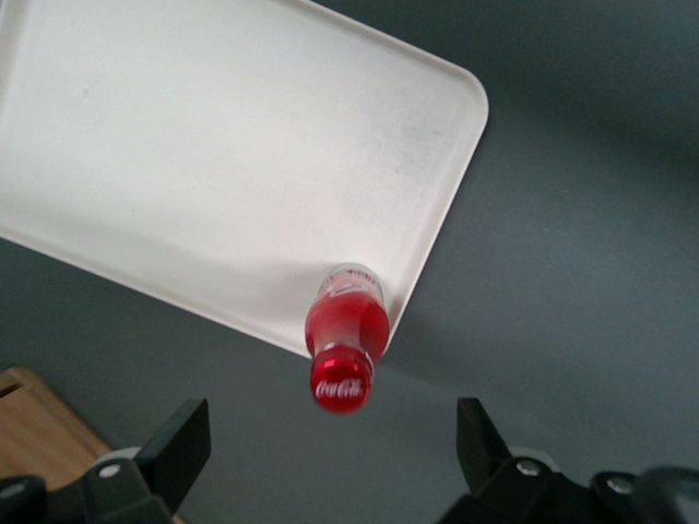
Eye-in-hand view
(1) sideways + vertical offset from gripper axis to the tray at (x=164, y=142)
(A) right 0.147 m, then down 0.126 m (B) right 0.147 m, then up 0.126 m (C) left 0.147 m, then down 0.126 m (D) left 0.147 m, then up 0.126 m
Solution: D
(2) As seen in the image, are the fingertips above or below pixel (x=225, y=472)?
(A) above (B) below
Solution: A
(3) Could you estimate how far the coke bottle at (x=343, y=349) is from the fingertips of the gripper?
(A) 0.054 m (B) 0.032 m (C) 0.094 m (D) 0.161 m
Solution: A
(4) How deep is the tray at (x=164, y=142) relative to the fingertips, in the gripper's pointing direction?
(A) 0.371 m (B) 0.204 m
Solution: B
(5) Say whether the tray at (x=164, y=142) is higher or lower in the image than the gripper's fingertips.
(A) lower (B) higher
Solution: B
